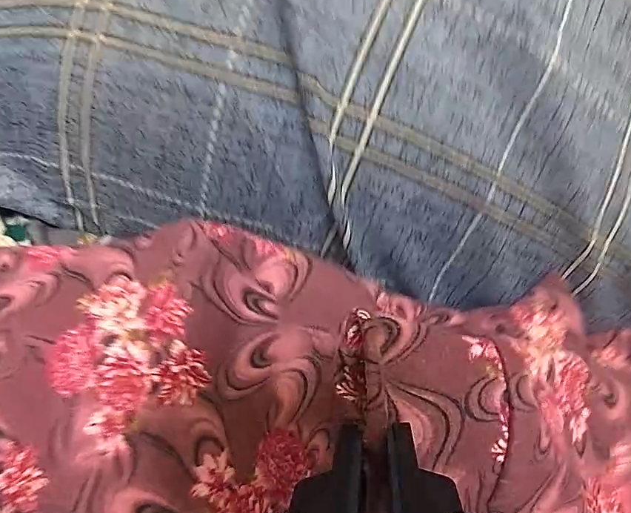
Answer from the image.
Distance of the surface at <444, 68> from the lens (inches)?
8.1
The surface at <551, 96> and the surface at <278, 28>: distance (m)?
0.143
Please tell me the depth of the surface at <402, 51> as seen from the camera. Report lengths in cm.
20.2
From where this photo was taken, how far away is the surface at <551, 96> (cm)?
20.9
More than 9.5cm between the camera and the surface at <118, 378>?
yes
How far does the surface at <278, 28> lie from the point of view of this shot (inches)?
8.0
